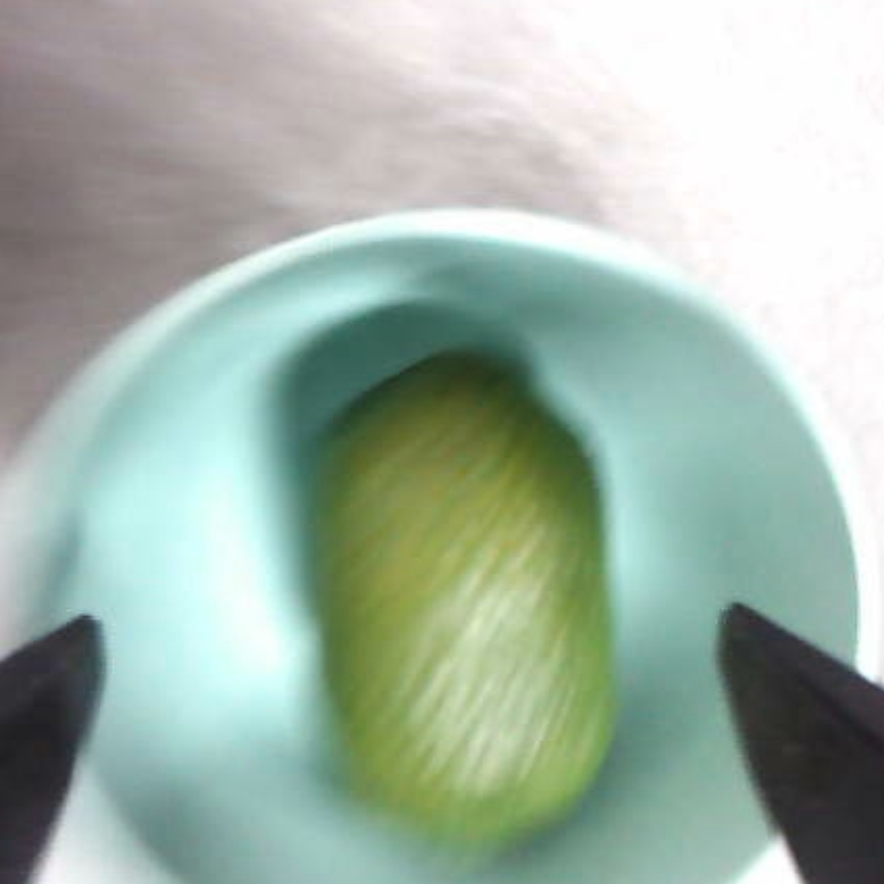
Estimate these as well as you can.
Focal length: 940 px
With respect to the gripper tips, the lateral displacement of the bowl at (215,514) is 4 centimeters left.
Ignoring sideways offset, the bowl at (215,514) is ahead of the fingertips along the gripper's axis by 5 centimeters.
